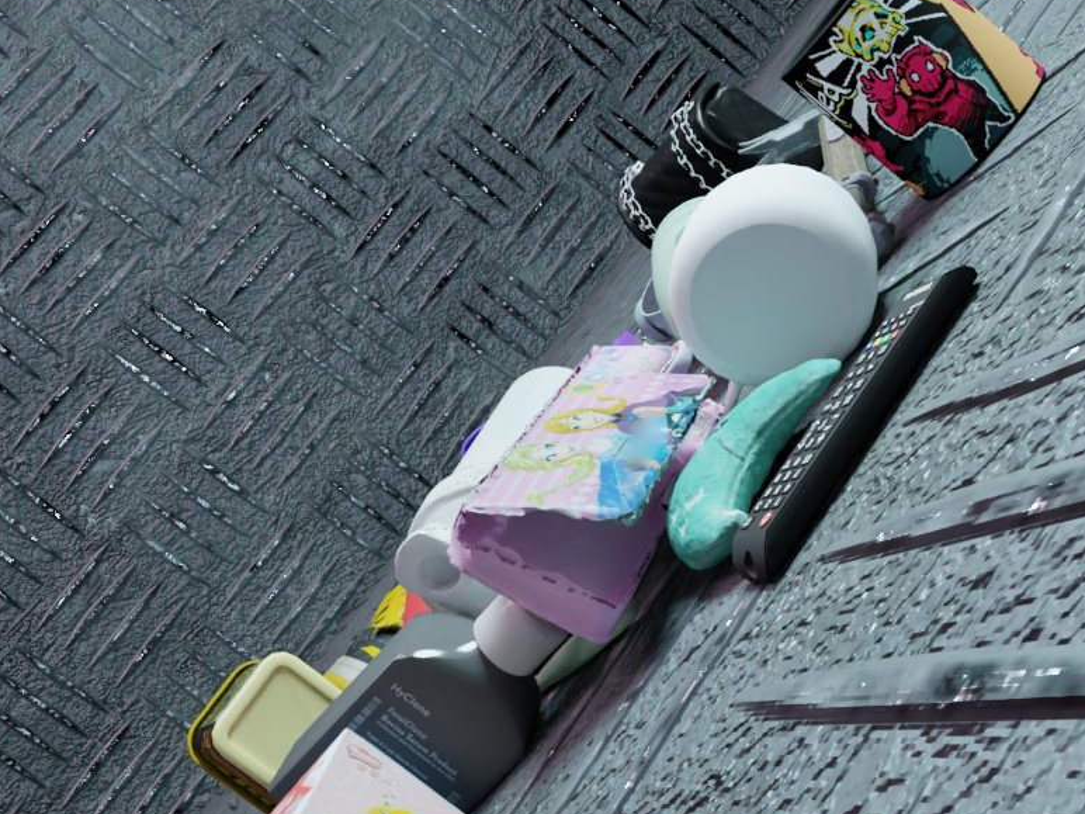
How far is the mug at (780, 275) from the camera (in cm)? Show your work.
Opposite edges: (652, 275), (879, 275)
Real span ~ 10.6 cm
Span in the image = 879 - 652 = 227 px
Focal length ~ 1290 px
Depth = focal length * real span / span in the image = 1290 * 10.6 / 227 = 60.2 cm
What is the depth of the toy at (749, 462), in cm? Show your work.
Opposite edges: (813, 359), (689, 567)
Real span ~ 10.3 cm
Span in the image = sqrt((813 - 689)**2 + (567 - 359)**2) = 242 px
Depth = focal length * real span / span in the image = 1290 * 10.3 / 242 = 54.9 cm
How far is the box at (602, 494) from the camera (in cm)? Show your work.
Opposite edges: (670, 347), (531, 613)
Real span ~ 14.5 cm
Span in the image = sqrt((670 - 531)**2 + (613 - 347)**2) = 300 px
Depth = focal length * real span / span in the image = 1290 * 14.5 / 300 = 62.4 cm
